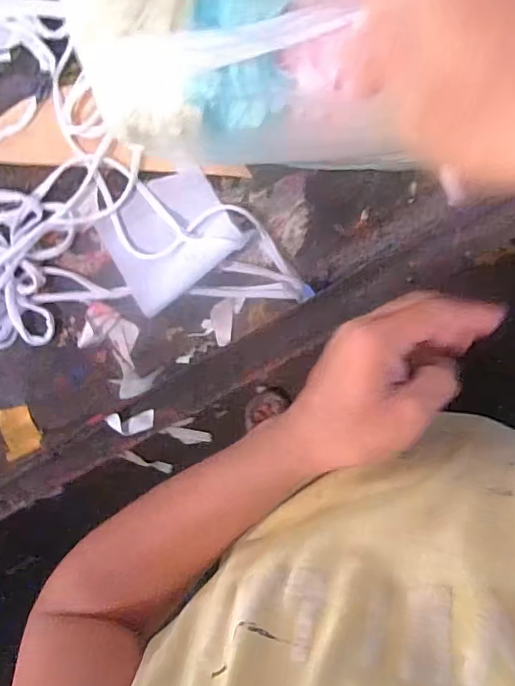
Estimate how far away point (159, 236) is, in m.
0.467
